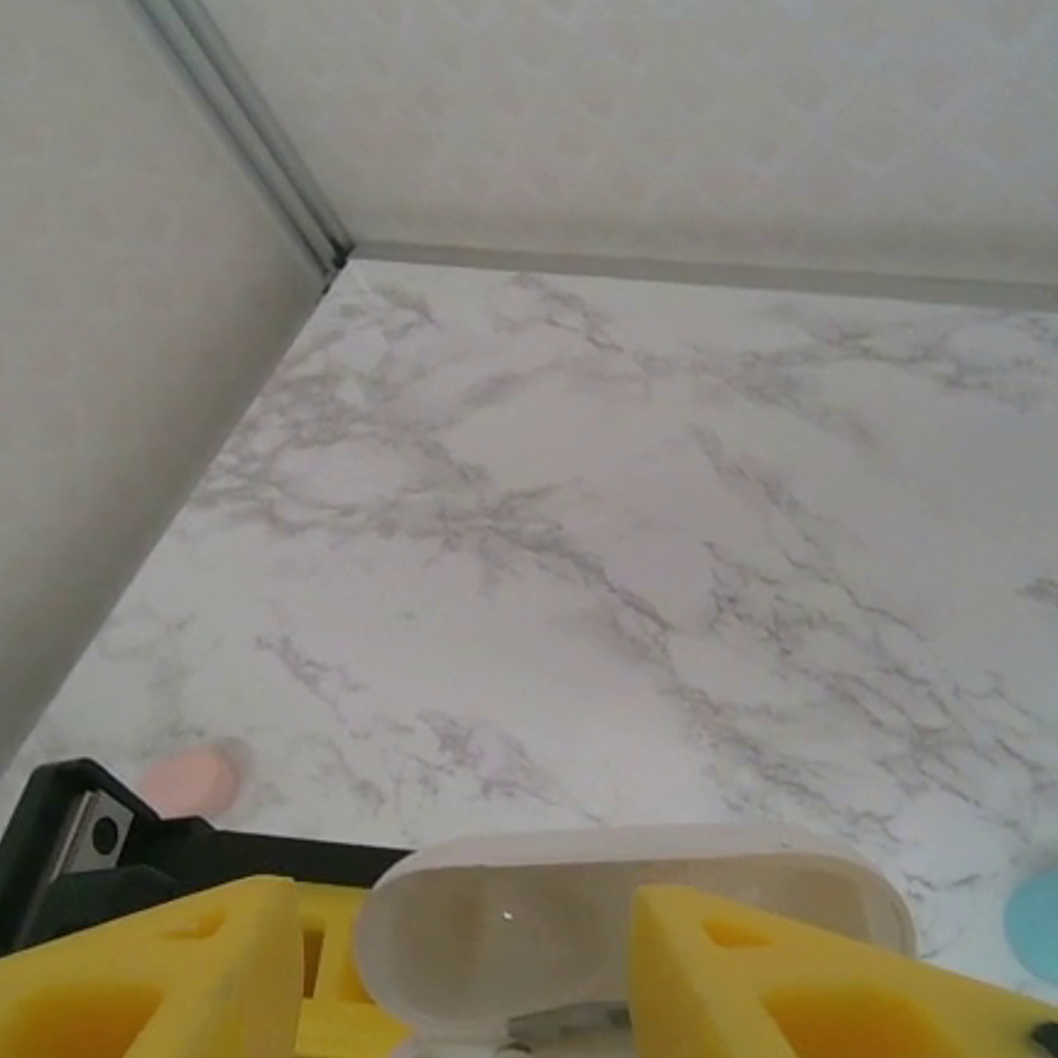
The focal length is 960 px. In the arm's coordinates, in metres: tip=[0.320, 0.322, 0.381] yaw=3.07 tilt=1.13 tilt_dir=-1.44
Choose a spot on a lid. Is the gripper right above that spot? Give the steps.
Lid: pixel (535, 902)
Spot straight below the gripper: (531, 949)
Gap right in the image ≈ 0.001 m
Gap up in the image ≈ 0.004 m
Image right, in the arm's axes = (cos(yaw), sin(yaw)) = (cos(3.07), sin(3.07)) = (-0.997, 0.072)
Image up, in the arm's axes = (-sin(yaw), cos(yaw)) = (-0.072, -0.997)
Move = gap right * image right + gap up * image up = 0.001 * (-0.997, 0.072) + 0.004 * (-0.072, -0.997) = (-0.001, -0.004) m
New position = tip + move = (0.320, 0.322) + (-0.001, -0.004) = (0.319, 0.318) m
Distance to move = sqrt((-0.001)^2 + (-0.004)^2) = 0.004 m
Lined up (within 0.02 m)? 0.004 < 0.02, so yes
